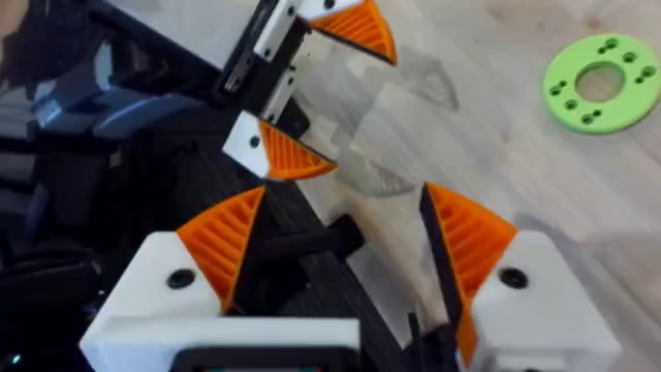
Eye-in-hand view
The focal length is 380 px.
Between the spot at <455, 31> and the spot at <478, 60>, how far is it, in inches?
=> I'd say 1.8 in.
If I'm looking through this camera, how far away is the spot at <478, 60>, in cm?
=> 41.1 cm or so.
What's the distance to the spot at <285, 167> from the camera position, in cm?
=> Roughly 30.4 cm.
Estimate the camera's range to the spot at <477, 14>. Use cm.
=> Looks like 41.4 cm.
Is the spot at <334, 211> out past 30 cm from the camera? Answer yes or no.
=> Yes.
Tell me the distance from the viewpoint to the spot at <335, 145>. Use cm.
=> Depth: 49.7 cm.
